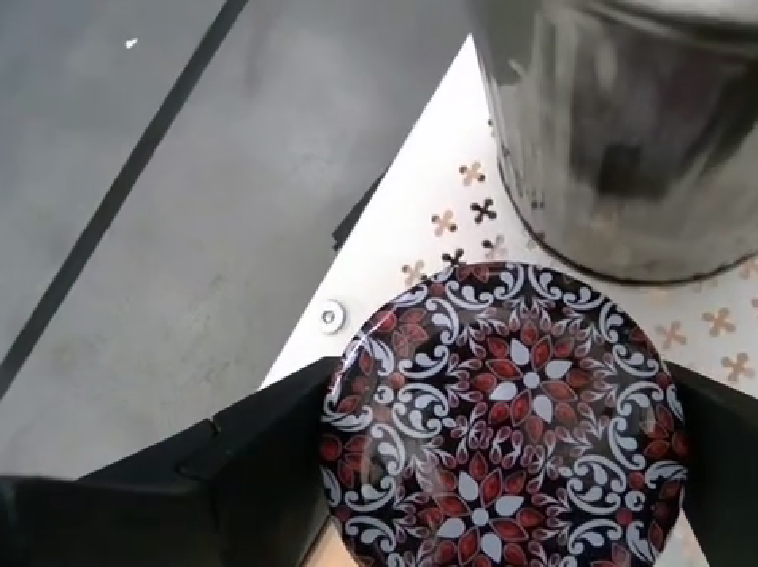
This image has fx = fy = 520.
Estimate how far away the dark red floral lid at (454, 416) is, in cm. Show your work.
Real size ≈ 6.1 cm
Edge pixels: (323, 416), (682, 416)
Apparent size = 682 - 323 = 359 px
Distance from the camera = focal length * real size / apparent size = 520 * 6.1 / 359 = 8.8 cm
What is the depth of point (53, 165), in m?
1.566
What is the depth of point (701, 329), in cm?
12.2
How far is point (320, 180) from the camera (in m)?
1.338
